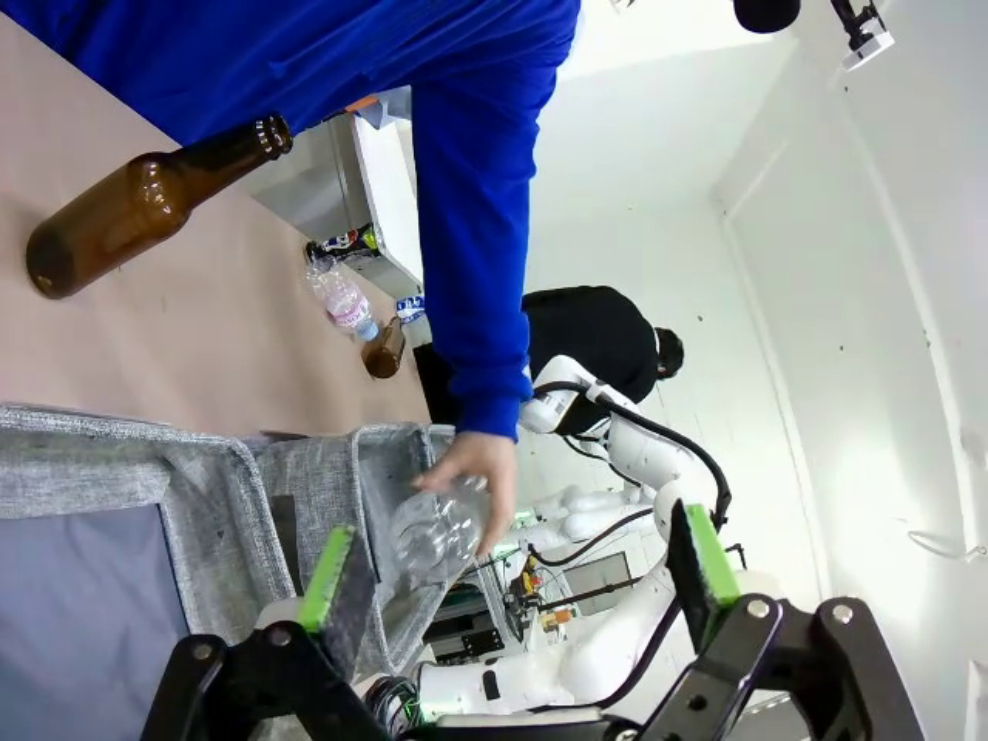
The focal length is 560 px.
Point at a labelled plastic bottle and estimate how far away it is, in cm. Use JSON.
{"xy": [341, 297], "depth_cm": 77.1}
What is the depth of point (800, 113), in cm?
207.6
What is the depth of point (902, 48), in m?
1.26
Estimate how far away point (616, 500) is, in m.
2.34
